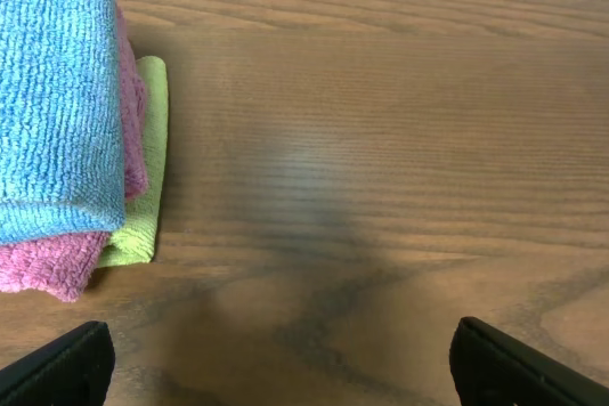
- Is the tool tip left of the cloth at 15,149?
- no
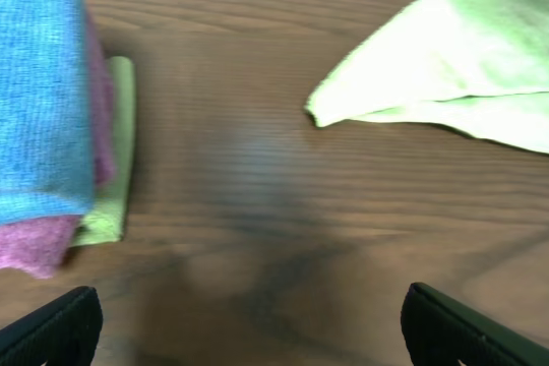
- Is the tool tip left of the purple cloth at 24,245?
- no
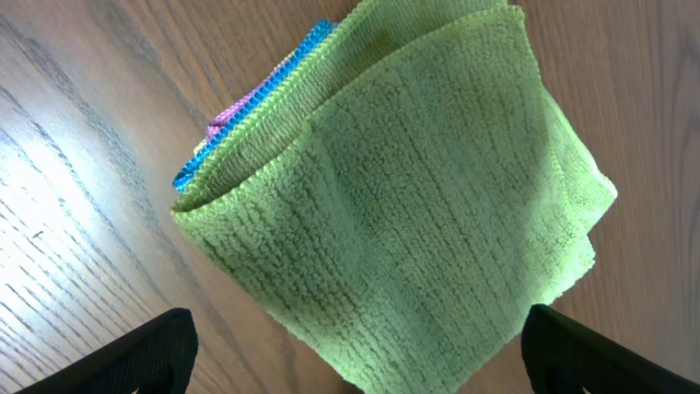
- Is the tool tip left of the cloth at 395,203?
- yes
